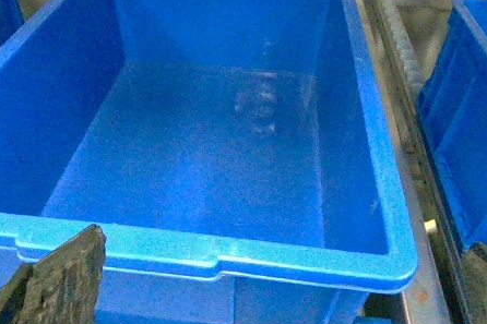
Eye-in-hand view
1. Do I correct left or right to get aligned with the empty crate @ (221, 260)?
left
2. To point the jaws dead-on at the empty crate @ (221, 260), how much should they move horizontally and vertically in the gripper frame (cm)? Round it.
2 cm to the left, 10 cm down
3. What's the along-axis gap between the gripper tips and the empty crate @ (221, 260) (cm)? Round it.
about 10 cm
